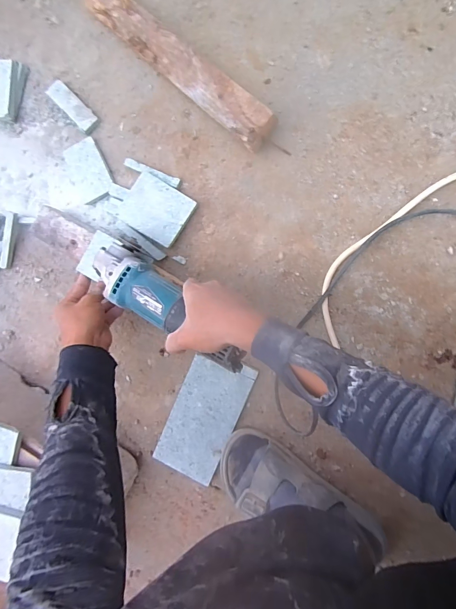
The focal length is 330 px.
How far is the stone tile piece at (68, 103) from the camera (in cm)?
56.1
